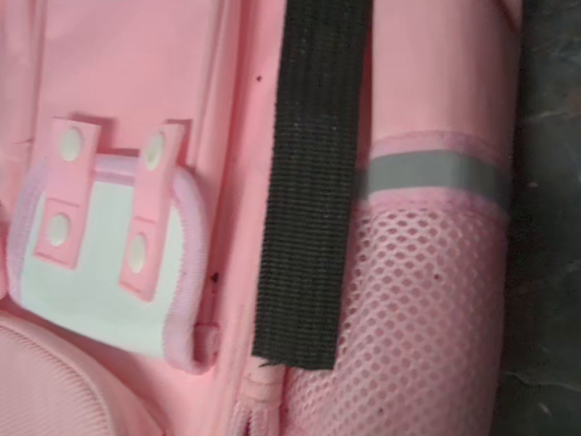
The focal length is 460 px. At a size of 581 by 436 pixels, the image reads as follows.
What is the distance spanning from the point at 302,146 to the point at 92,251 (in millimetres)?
88

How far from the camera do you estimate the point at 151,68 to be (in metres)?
0.17

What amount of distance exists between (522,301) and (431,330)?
0.04m

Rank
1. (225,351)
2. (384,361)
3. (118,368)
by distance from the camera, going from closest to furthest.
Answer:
(384,361) < (225,351) < (118,368)

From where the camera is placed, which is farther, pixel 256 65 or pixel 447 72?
pixel 256 65

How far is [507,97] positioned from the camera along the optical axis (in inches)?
4.59

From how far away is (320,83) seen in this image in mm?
126

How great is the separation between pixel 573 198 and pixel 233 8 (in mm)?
111

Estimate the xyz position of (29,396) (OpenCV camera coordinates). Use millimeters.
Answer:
(-93, 62, 183)

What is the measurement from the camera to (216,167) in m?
0.14

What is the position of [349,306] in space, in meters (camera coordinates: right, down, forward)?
(0.015, 0.021, 0.115)

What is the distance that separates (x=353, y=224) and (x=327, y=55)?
4.2cm

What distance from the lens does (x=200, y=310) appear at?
143mm

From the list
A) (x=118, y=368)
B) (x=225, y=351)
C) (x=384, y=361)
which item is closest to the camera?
(x=384, y=361)

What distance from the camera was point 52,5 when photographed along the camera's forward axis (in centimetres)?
20.6

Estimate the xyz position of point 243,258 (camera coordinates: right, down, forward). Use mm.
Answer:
(-12, 11, 139)

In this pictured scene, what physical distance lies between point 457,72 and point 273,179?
53 mm

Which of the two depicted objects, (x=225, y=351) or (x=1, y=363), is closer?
(x=225, y=351)

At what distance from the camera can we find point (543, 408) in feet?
0.39

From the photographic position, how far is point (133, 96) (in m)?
0.17

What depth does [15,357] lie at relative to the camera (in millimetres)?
192

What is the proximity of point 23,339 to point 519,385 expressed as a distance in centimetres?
17.9
